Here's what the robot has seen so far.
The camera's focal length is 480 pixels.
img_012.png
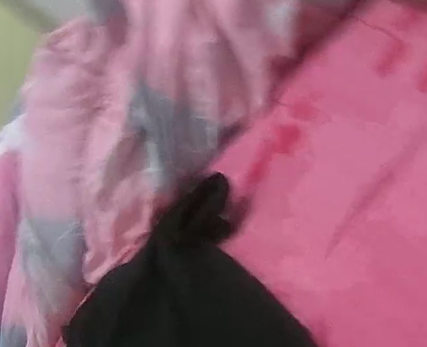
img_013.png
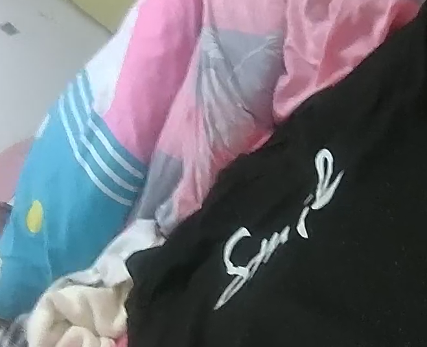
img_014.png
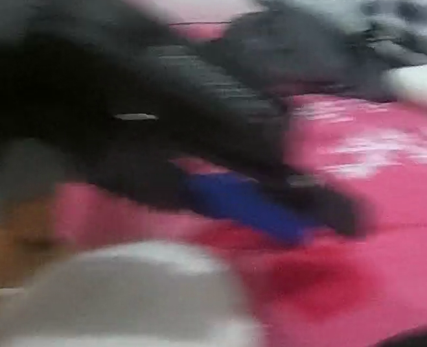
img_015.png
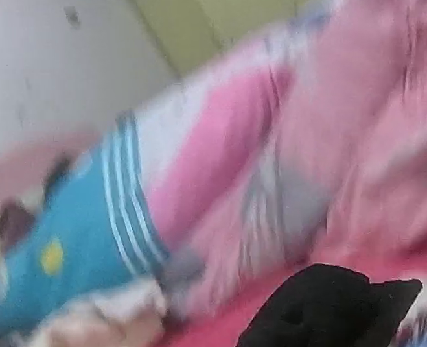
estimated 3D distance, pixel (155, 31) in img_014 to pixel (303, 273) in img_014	13.0 cm.
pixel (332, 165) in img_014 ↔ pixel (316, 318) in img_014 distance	14.5 cm.
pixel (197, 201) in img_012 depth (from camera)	43.5 cm.
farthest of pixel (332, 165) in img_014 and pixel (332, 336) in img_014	Pixel (332, 165) in img_014.
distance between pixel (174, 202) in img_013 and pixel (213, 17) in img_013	26.1 cm.
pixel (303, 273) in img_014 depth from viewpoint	21.0 cm.
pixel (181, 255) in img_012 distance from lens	39.7 cm.
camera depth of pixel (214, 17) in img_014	92.2 cm.
